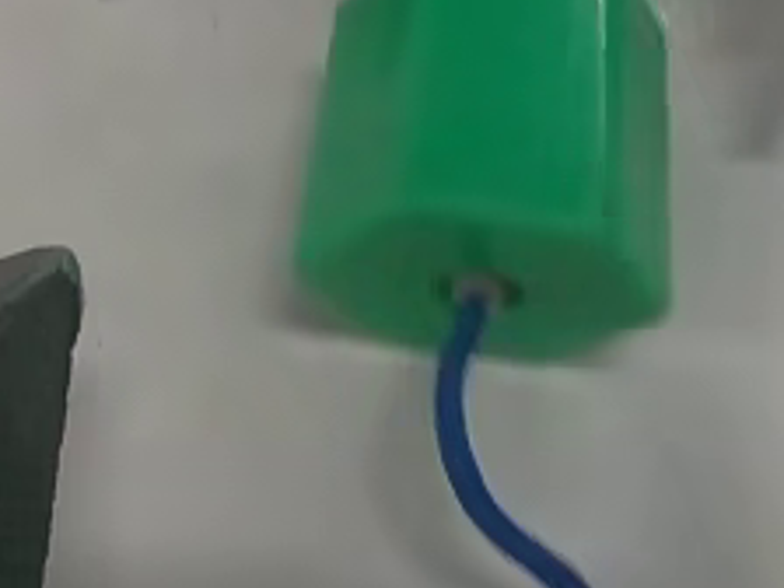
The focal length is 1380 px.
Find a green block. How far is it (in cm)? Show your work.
Pixel: (498, 117)
Edge pixels: (313, 140), (666, 140)
Apparent span = 666 - 313 = 353 px
Actual span ≈ 3.1 cm
Depth = focal length × actual span / apparent span = 1380 × 3.1 / 353 = 12.1 cm
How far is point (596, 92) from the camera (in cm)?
11.5
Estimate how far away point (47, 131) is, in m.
0.138
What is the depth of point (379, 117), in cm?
11.7
